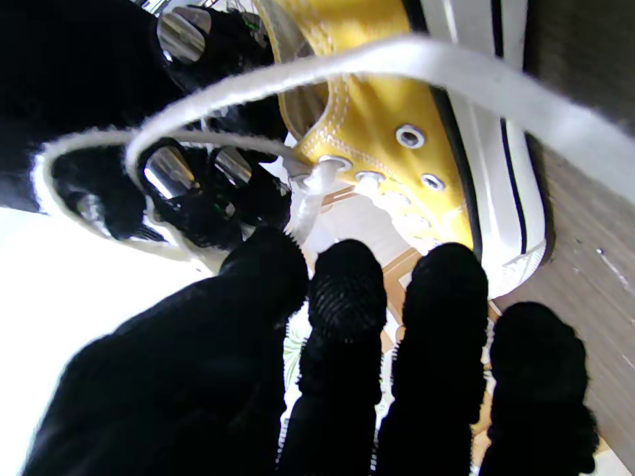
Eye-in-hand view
Not the pixel distance, the real one: how far is the point at [515, 315] from the point at [72, 262]?
Looks like 30.2 in.
How far from the camera would you say the point at [6, 414] is?
It's 23.6 in away.
Depth estimate for the point at [34, 245], please.
The camera is 28.5 in from the point at [34, 245].
Compare the depth of the point at [575, 195] and the point at [5, 384]. Which is farther?
The point at [5, 384], it's more distant.
From the camera's point of view, is the point at [538, 173] or the point at [515, 315] farther away?
The point at [538, 173] lies farther out.
